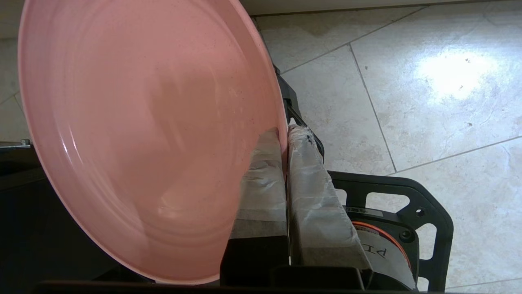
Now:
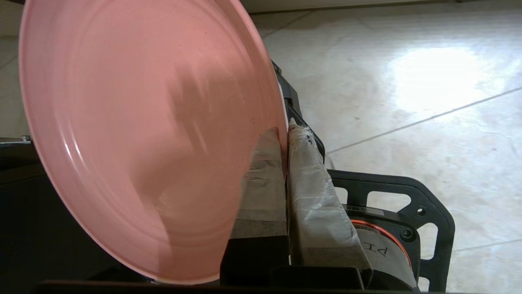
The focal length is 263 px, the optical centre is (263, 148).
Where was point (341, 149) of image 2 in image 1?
[448, 159]
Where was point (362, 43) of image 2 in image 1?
[484, 41]
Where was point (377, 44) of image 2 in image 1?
[503, 41]
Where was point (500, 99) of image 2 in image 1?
out of view
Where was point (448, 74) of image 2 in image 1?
out of view
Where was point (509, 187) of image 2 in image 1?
out of view
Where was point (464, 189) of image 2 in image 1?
out of view
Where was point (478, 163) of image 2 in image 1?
out of view
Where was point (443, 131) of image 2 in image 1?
out of view
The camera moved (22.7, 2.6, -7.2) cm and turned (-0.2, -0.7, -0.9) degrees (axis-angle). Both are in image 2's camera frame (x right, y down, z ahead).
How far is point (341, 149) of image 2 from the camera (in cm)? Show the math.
Match in image 1: (448, 159)
Lens distortion: small
Without the rotation = (448, 159) rotated by (0.2, 0.7, 0.9) degrees = (453, 161)
Shift in x = 453 - 341 = 112 px
Pixels from centre = 453 - 263 = 190 px
Depth = (focal length · move right - pixels from centre · move ahead) / shift = (263 · 22.7 - 190 · (-7.2)) / 112 = (5970.1 - (-1368)) / 112 = 7338.1 / 112 = 65.5 cm
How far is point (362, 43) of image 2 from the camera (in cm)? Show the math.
Match in image 1: (484, 41)
Lens distortion: small
Without the rotation = (484, 41) rotated by (0.2, 0.7, 0.9) degrees = (492, 42)
Shift in x = 492 - 362 = 130 px
Pixels from centre = 492 - 263 = 229 px
Depth = (focal length · move right - pixels from centre · move ahead) / shift = (263 · 22.7 - 229 · (-7.2)) / 130 = (5970.1 - (-1648.8)) / 130 = 7618.9 / 130 = 58.6 cm
